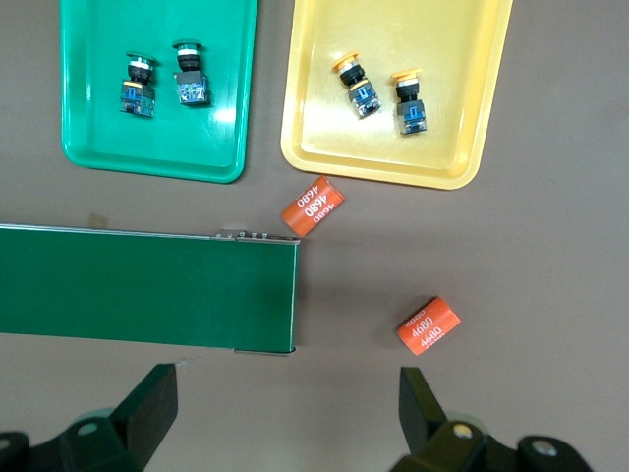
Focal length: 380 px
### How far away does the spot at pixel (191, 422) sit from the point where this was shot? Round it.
Looks like 62 cm.

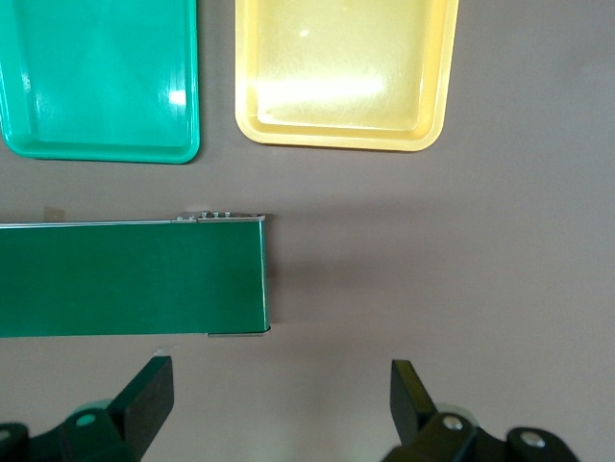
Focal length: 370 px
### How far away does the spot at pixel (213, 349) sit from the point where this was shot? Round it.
Looks like 58 cm.

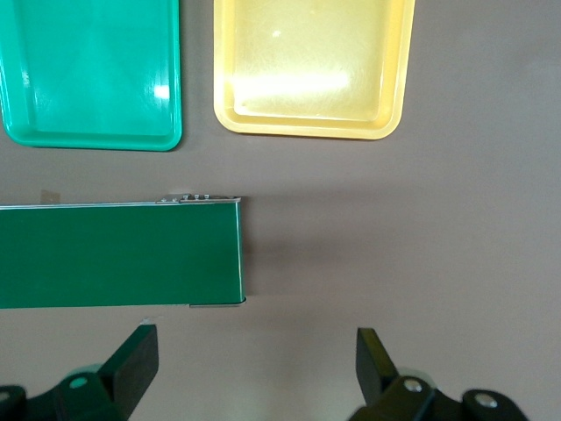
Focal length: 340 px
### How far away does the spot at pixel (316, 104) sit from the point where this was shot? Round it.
Looks like 50 cm.

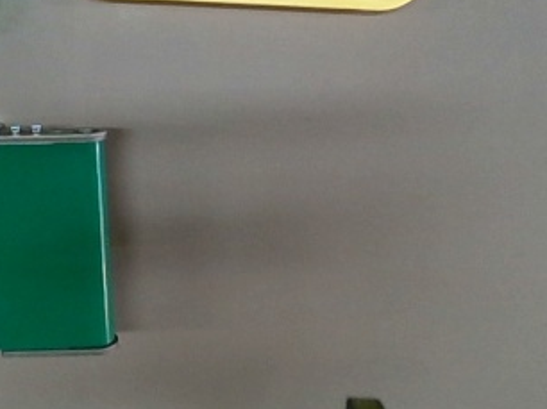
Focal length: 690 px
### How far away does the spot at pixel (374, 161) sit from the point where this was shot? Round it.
Looks like 55 cm.

